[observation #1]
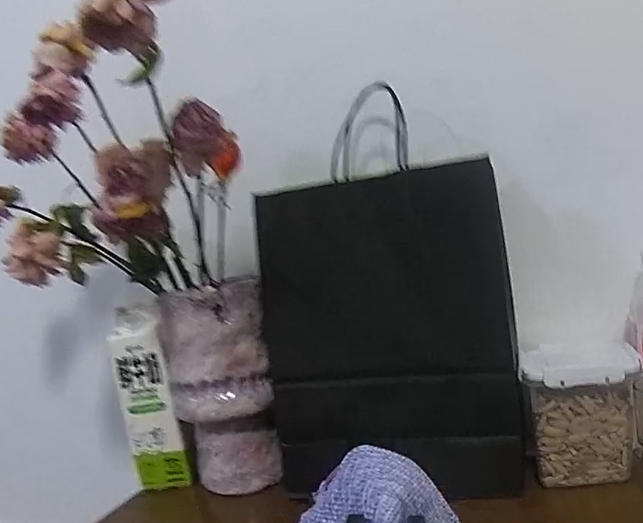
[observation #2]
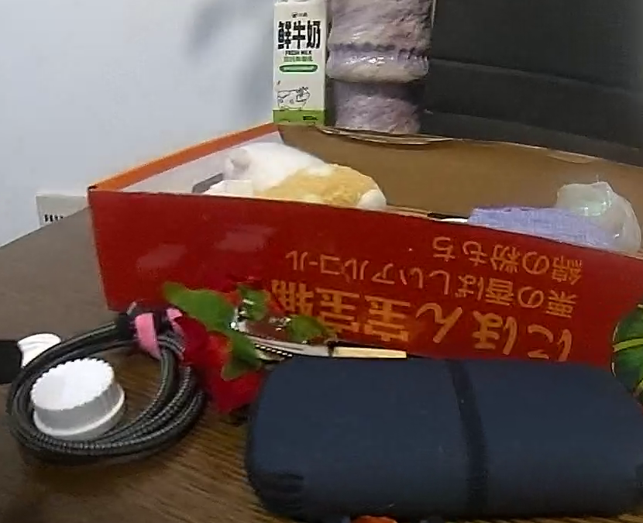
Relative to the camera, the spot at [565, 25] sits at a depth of 22 inches.
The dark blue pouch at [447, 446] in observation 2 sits 6 inches from the camera.
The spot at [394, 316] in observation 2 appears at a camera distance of 10 inches.
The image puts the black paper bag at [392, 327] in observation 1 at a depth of 22 inches.
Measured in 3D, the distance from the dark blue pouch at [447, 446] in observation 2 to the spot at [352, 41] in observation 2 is 24 inches.
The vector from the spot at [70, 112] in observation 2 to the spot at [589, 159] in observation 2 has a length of 44 inches.
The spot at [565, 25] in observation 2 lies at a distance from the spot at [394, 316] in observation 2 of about 19 inches.
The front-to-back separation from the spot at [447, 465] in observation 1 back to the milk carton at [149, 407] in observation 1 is 6 inches.
